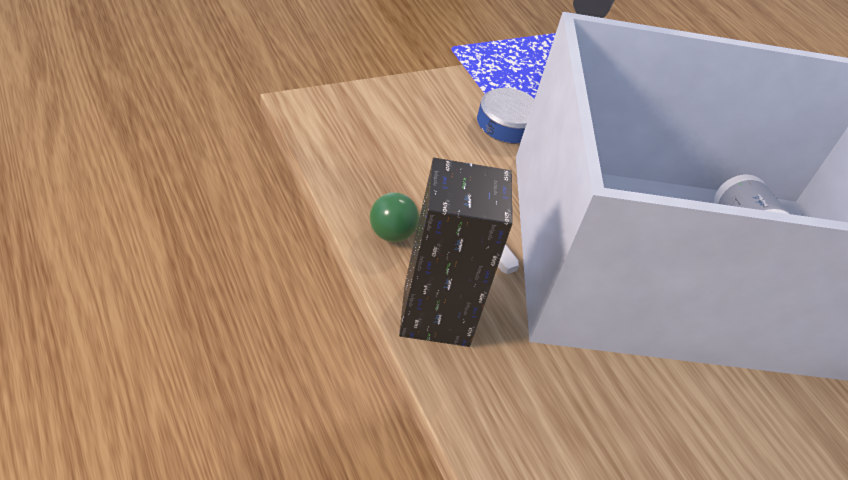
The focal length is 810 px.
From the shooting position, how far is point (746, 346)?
33.80 inches

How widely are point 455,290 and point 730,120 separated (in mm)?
457

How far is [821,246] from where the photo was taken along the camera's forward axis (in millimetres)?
744

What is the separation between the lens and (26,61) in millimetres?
2019

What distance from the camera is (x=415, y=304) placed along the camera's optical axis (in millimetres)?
800

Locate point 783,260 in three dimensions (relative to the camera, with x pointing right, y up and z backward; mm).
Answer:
(338, -19, -759)

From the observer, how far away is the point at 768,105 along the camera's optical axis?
3.225ft

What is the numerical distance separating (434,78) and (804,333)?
0.60m

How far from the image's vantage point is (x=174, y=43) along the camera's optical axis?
2.17m

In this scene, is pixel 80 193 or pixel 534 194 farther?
pixel 80 193

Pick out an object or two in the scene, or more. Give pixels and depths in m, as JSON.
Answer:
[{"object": "box", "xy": [456, 251], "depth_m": 0.741}, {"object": "can", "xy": [505, 114], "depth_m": 1.071}]

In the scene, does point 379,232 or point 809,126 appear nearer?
point 379,232

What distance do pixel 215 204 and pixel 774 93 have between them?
121.1 cm

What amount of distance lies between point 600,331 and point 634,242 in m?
0.14

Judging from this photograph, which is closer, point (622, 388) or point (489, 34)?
point (622, 388)

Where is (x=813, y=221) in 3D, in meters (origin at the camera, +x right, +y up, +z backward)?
(0.351, 0.017, -0.729)

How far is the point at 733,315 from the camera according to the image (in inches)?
32.33

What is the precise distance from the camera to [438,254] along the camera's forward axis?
0.75 metres
